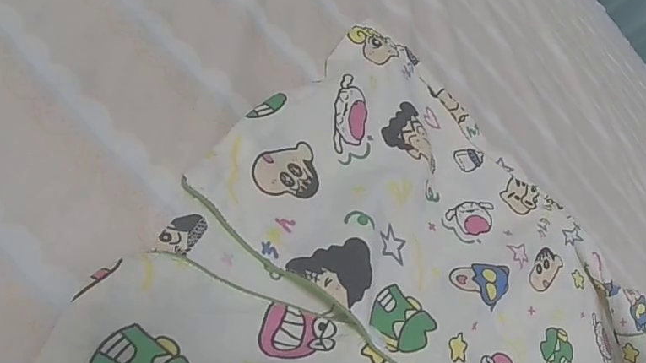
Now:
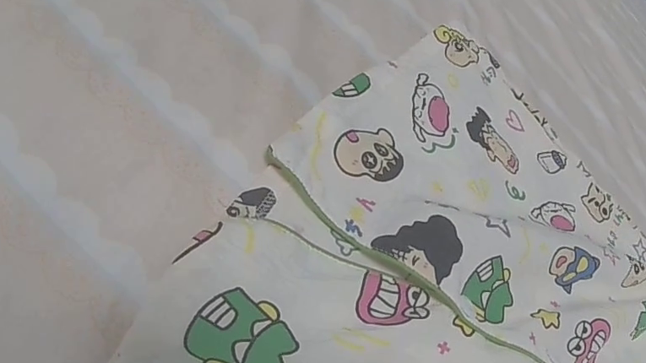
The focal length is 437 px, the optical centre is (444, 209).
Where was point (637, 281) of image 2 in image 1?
[569, 309]
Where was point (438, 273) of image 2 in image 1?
[350, 297]
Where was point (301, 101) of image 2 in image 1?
[216, 127]
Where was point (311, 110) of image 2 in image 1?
[228, 134]
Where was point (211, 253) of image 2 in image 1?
[108, 291]
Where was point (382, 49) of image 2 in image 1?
[309, 70]
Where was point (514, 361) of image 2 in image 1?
out of view
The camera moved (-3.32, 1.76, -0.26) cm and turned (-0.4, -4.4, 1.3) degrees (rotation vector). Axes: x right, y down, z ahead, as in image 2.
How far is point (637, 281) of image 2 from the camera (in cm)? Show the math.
In image 1: (569, 309)
Lens distortion: too large to triangulate
Depth by eye ≈ 41.3 cm
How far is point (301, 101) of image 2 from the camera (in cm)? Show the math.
In image 1: (216, 127)
Lens distortion: too large to triangulate
Depth by eye ≈ 25.9 cm
